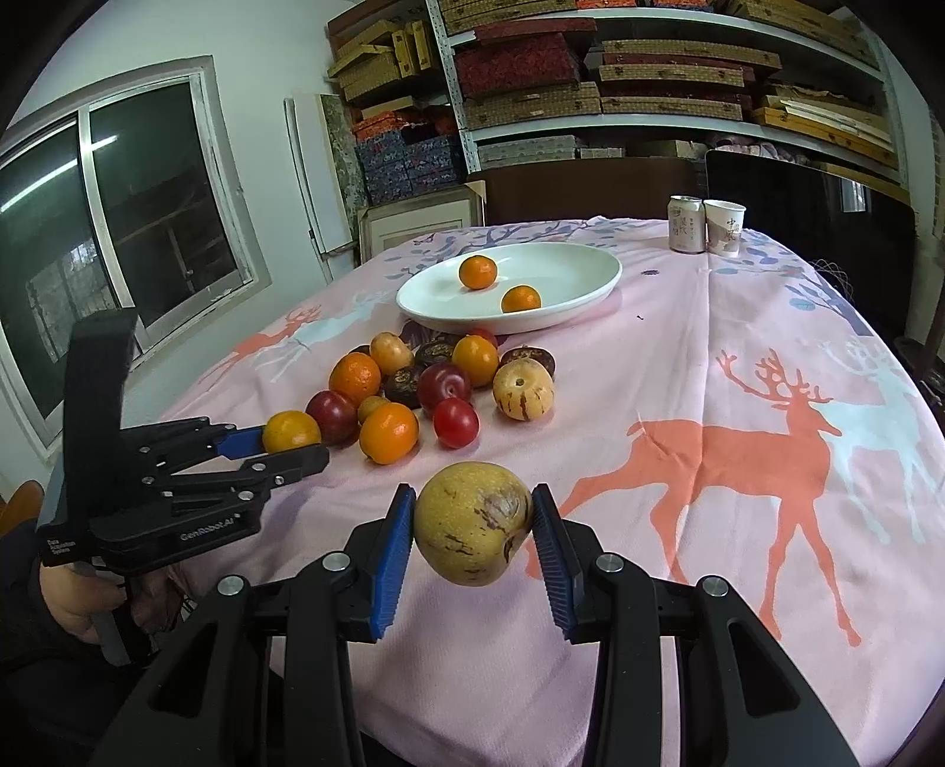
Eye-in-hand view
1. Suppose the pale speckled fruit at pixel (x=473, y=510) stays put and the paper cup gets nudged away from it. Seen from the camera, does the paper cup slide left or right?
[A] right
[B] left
A
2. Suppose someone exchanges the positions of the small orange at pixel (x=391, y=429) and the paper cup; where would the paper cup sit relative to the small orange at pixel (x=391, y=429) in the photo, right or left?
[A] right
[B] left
B
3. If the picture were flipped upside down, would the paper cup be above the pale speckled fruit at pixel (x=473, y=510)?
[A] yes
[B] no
B
